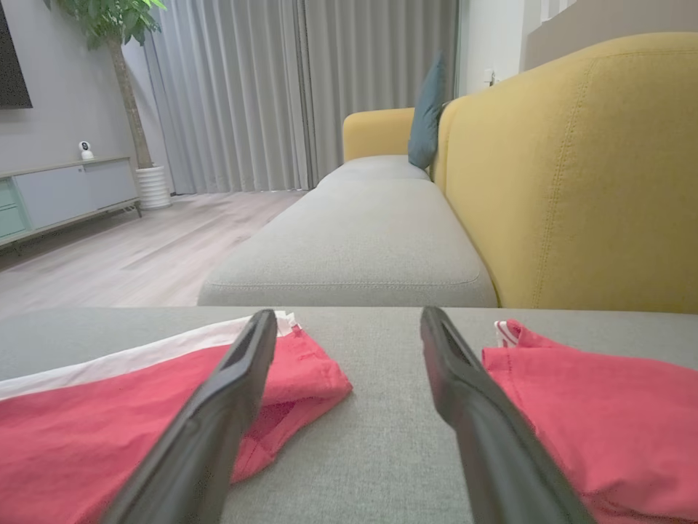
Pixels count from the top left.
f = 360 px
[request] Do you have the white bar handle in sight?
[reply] no
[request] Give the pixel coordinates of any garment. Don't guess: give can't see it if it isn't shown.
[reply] 60,430
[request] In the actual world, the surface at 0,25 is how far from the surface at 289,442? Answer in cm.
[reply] around 327 cm
